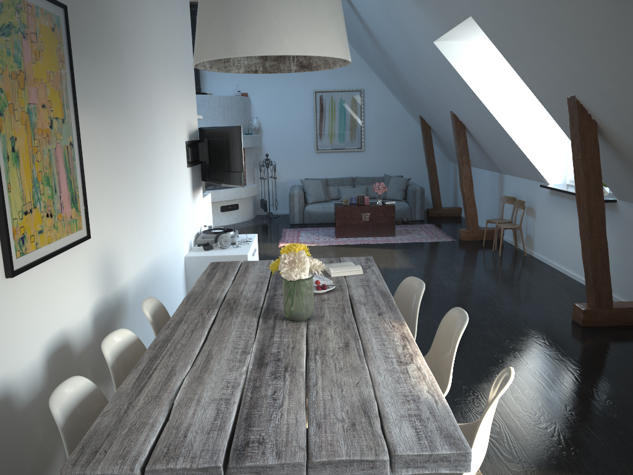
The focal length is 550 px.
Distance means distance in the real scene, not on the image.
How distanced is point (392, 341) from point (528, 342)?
7.81 feet

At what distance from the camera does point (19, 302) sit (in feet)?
7.43

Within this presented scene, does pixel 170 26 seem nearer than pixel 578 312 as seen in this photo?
No

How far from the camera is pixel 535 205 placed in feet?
22.6

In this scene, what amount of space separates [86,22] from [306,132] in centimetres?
786

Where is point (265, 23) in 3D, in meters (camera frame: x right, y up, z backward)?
(-0.19, 0.82, -2.09)

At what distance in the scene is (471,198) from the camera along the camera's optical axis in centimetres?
795

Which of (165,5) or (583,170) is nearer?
(583,170)

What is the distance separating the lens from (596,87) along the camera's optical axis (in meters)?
3.83

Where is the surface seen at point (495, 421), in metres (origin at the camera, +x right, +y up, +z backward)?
(1.02, -1.05, -3.14)

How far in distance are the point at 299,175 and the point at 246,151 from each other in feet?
3.93

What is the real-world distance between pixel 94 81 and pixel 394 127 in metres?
8.26

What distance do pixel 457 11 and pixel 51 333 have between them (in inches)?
166

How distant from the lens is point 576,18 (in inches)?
134

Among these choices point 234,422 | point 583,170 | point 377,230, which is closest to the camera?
point 234,422

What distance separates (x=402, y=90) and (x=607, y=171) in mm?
5315

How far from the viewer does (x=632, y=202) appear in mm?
4814

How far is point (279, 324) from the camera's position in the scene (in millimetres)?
2545

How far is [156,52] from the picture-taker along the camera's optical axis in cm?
449

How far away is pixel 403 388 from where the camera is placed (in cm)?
189

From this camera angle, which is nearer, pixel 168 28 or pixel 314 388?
pixel 314 388

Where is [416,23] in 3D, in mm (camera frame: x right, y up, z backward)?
(1118, 2385, -6104)

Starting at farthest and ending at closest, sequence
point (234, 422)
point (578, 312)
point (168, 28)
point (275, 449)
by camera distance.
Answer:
1. point (168, 28)
2. point (578, 312)
3. point (234, 422)
4. point (275, 449)
